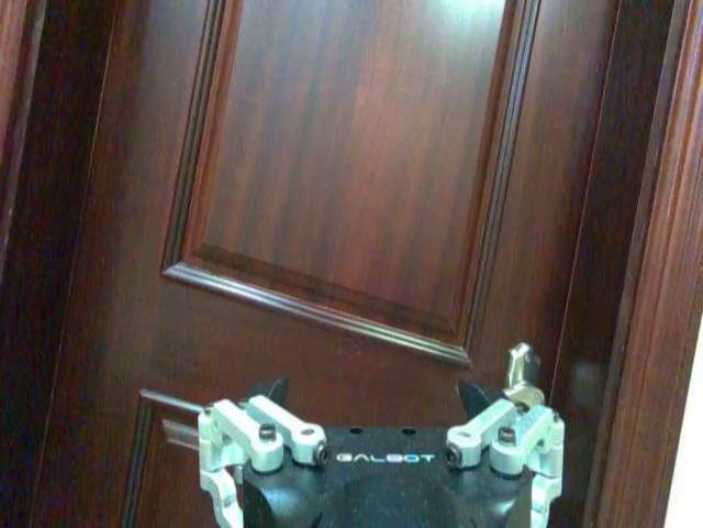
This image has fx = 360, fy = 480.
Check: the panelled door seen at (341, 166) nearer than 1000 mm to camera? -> yes
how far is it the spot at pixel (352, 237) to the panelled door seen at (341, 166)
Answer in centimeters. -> 7 cm
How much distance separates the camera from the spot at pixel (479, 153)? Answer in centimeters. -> 47 cm
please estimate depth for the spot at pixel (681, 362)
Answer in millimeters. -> 391 mm
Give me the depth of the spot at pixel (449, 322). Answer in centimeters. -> 47 cm
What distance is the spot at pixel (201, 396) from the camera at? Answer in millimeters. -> 470 mm
